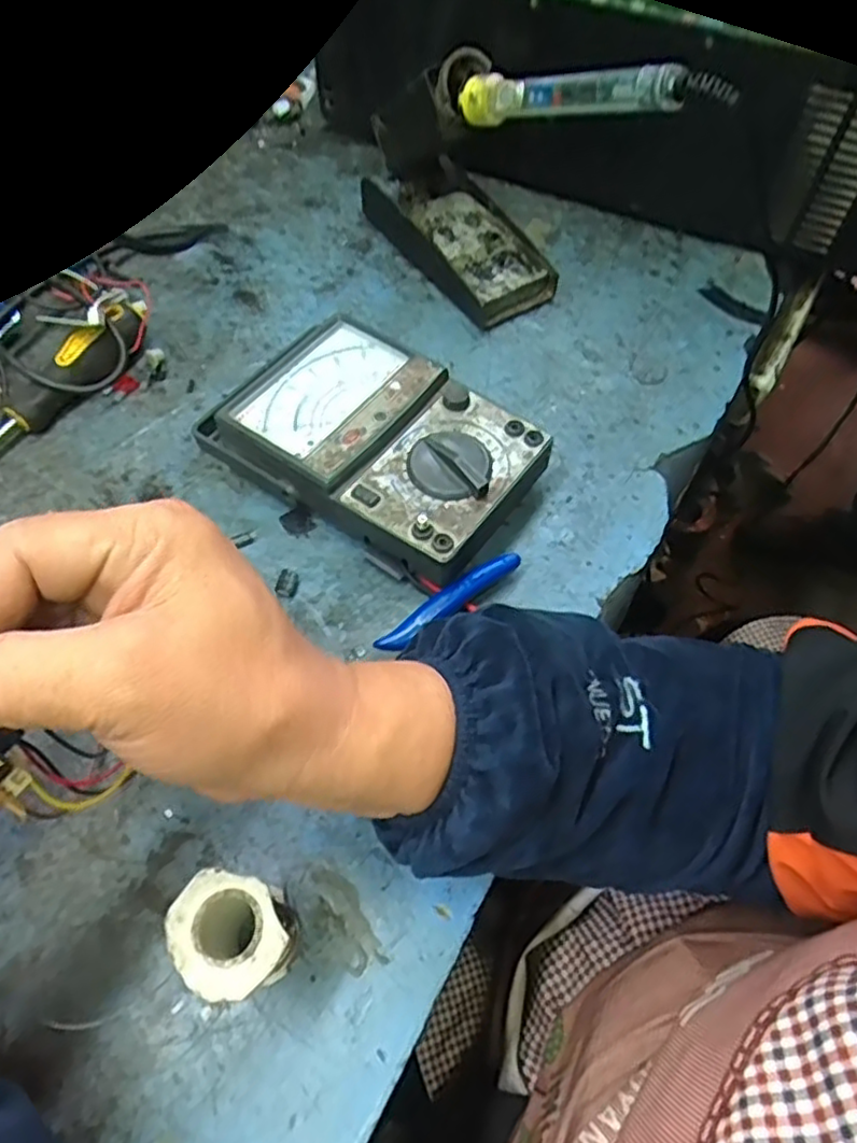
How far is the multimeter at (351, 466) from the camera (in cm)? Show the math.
Endpoints: (258, 371), (506, 517)
Real size ≈ 16.9 cm
Size in the image = √((506 − 258)² + (517 − 371)²) = 288 px
Focal length ≈ 720 px
Distance = focal length × real size / size in the image = 720 × 16.9 / 288 = 42.2 cm
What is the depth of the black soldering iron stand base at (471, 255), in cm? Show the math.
Endpoints: (366, 178), (509, 320)
Real size ≈ 15.0 cm
Size in the image = √((509 − 366)² + (320 − 178)²) = 202 px
Distance = focal length × real size / size in the image = 720 × 15.0 / 202 = 53.5 cm
